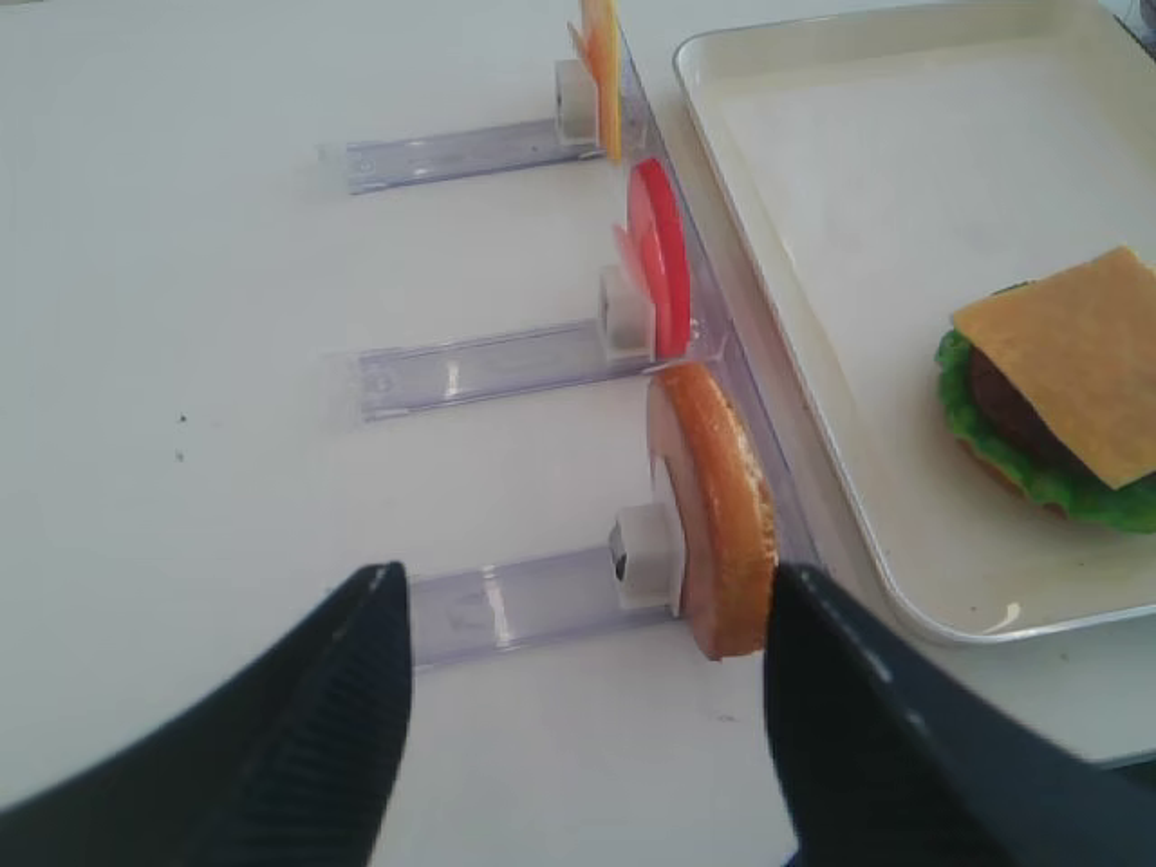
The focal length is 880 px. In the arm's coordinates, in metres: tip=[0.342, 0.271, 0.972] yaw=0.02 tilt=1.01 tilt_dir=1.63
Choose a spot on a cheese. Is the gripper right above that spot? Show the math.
Cheese: pixel (1070, 335)
Going straight down, the gripper lands at: (627, 856)
Offset right in the image ≈ 0.175 m
Offset up in the image ≈ 0.166 m
Image right, in the arm's axes = (cos(yaw), sin(yaw)) = (cos(0.02), sin(0.02)) = (1.000, 0.020)
Image up, in the arm's axes = (-sin(yaw), cos(yaw)) = (-0.020, 1.000)
Move = offset right × image right + offset up × image up = 0.175 × (1.000, 0.020) + 0.166 × (-0.020, 1.000) = (0.172, 0.170) m
Goal = tip + move = (0.342, 0.271) + (0.172, 0.170) = (0.514, 0.441) m
Length of the move = √(0.172² + 0.170²) = 0.242 m
Lined up (within 0.02 m)? 0.242 ≥ 0.02, so no
